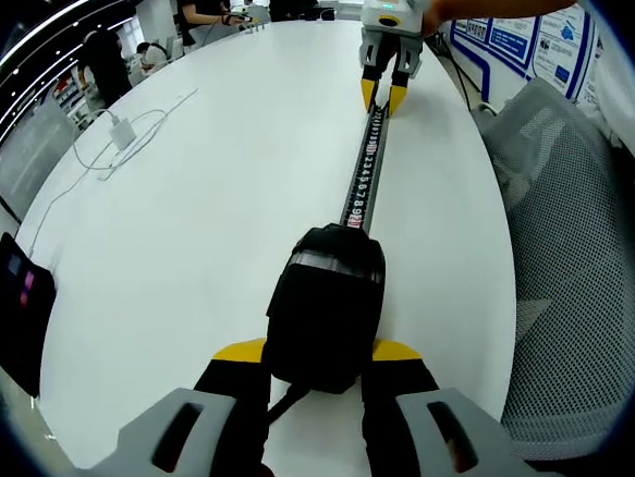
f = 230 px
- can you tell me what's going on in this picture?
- a gripper with yellow tips holds a black tape measure on a white table while another gripper at the far end holds the end of the pulled-out tape.
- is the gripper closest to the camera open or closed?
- it's partly open, with its fingers on either side of a black object.
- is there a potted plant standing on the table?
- no, there's no potted plant on the table.
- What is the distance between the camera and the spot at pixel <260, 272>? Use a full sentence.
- The photo places the spot at pixel <260, 272> at a depth of 17.9 cm.
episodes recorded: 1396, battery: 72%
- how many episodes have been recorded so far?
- 1396 episodes have been recorded.
